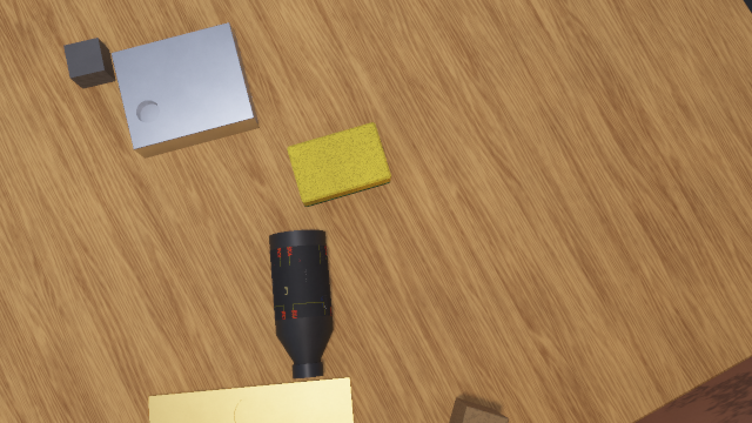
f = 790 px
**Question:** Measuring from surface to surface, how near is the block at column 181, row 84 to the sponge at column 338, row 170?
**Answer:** 4.3cm

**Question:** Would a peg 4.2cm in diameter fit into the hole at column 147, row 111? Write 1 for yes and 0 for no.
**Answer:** 0

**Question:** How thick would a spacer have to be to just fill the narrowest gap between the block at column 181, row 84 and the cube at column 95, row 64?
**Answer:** 1.1cm

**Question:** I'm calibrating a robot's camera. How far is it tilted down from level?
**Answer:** 81 degrees

